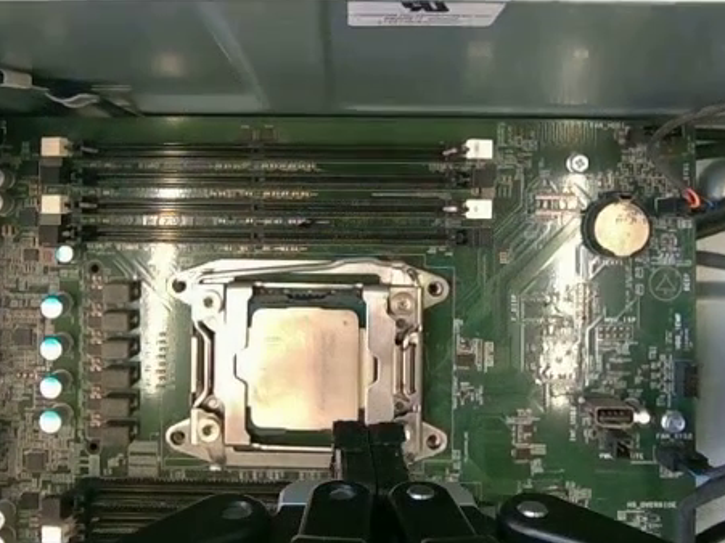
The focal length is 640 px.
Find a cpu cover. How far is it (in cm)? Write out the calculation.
Location: (219, 370)
Edges: (194, 362), (422, 364)
Apparent size = √((422 - 194)² + (364 - 362)²) = 228 px
True size ≈ 8.2 cm
Distance from the camera = focal length × true size / apparent size = 640 × 8.2 / 228 = 23.0 cm
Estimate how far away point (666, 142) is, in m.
0.233
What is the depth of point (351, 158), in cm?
23.4
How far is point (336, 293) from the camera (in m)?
0.231
